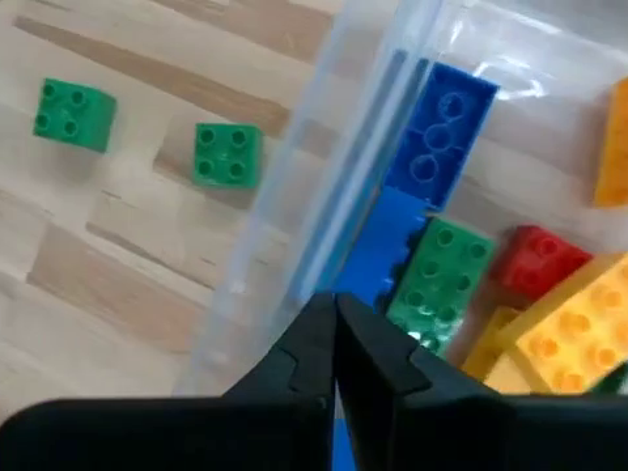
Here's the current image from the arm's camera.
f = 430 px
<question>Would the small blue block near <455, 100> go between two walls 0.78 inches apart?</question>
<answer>no</answer>
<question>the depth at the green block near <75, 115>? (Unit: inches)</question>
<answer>8.8 inches</answer>
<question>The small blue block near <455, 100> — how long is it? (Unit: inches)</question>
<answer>2.4 inches</answer>
